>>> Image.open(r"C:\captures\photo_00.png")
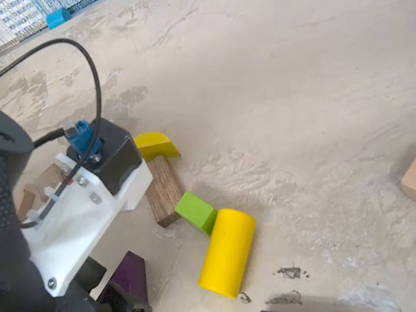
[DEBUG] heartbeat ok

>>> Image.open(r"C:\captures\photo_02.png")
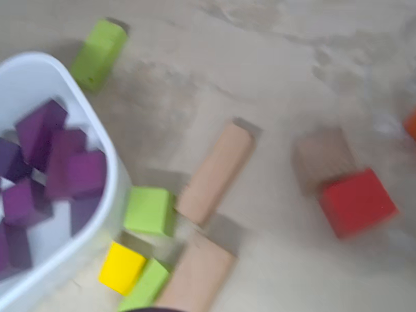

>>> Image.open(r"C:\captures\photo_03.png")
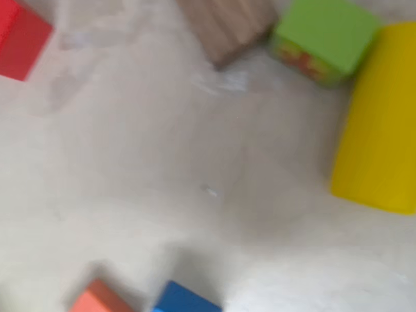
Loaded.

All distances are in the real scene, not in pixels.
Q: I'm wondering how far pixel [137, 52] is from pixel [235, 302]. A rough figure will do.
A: 12cm
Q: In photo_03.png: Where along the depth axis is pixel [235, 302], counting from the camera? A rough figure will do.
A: 16cm
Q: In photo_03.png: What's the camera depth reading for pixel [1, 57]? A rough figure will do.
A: 15cm
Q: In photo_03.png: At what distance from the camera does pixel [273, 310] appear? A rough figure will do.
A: 16cm
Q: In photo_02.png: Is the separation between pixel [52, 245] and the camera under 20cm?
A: Nope
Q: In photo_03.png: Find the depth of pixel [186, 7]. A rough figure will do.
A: 15cm
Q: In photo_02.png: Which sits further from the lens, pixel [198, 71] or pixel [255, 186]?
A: Pixel [198, 71]
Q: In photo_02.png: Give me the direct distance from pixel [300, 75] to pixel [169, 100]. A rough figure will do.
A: 11cm
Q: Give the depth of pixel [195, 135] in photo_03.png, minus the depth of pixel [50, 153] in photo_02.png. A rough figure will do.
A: -14cm
